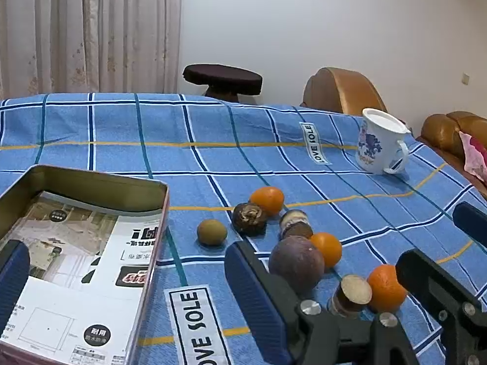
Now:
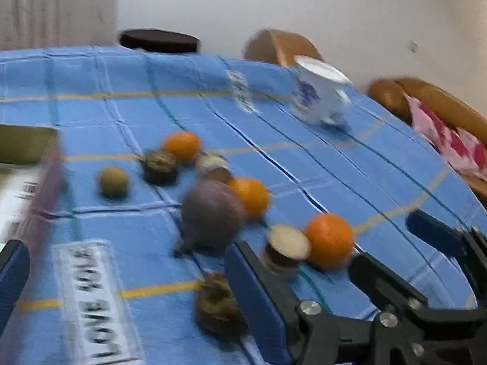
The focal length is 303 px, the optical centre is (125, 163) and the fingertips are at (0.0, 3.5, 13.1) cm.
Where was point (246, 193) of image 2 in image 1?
[323, 246]
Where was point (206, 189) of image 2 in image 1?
[295, 244]
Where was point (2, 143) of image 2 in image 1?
[108, 190]
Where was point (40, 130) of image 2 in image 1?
[148, 182]
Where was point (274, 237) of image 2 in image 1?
[344, 285]
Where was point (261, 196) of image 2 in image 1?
[335, 249]
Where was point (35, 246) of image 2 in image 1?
[150, 290]
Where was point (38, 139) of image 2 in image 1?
[144, 190]
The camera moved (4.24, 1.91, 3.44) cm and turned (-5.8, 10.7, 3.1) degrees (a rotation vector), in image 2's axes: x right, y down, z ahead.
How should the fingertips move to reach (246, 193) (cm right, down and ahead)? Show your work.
Match in image 1: (323, 246)
Lens distortion: too large to triangulate
Estimated depth ~ 22.9 cm
Right of the camera ~ 9.7 cm
Down from the camera ~ 2.3 cm
Offset = (right, down, depth) - fingertips = (9.7, 2.3, 22.9) - (0.0, 3.5, 13.1) = (9.7, -1.2, 9.8) cm
If I closed now, would that point be between the fingertips? no
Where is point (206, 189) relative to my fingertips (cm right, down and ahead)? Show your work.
Match in image 1: (295, 244)
Lens distortion: too large to triangulate
Estimated depth ~ 20.0 cm
Right of the camera ~ 5.5 cm
Down from the camera ~ 1.7 cm
Offset = (right, down, depth) - fingertips = (5.5, 1.7, 20.0) - (0.0, 3.5, 13.1) = (5.5, -1.8, 6.9) cm
If I closed now, would that point be between the fingertips? no
